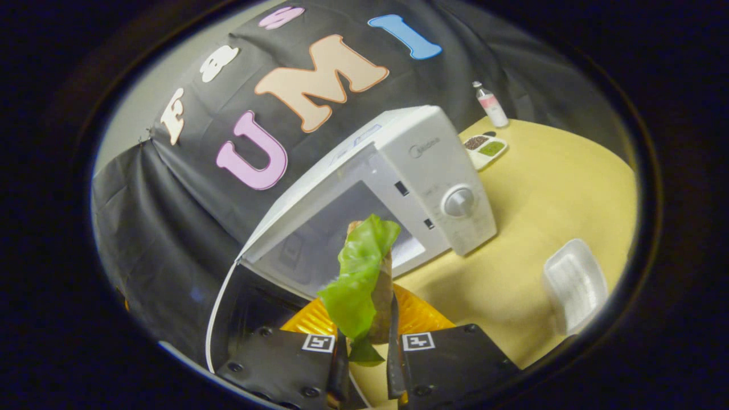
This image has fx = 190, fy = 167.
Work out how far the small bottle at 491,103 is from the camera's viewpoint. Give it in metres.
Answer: 0.388 m
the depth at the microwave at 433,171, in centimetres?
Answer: 18.8 cm
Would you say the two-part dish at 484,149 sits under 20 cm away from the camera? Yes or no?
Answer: No
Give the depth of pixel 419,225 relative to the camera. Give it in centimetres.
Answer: 26.4 cm
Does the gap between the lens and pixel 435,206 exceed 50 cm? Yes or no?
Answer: No
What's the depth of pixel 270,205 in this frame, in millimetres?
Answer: 719 mm
